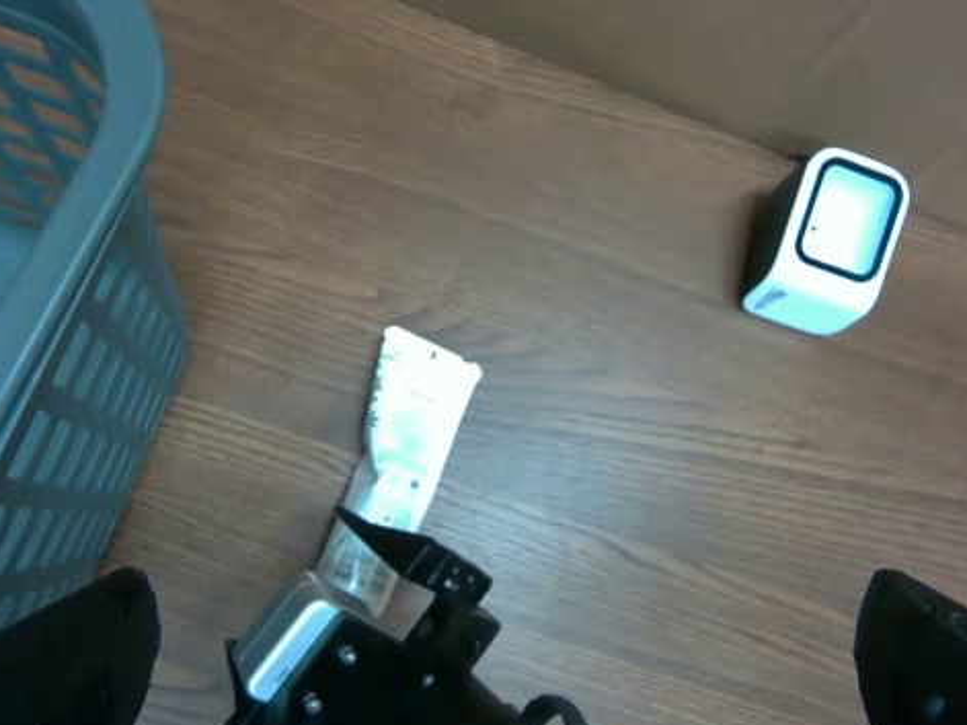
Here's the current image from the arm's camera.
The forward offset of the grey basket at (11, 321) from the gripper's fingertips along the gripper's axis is 4 in.
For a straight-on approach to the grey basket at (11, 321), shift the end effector 6 in to the left and 0 in up.
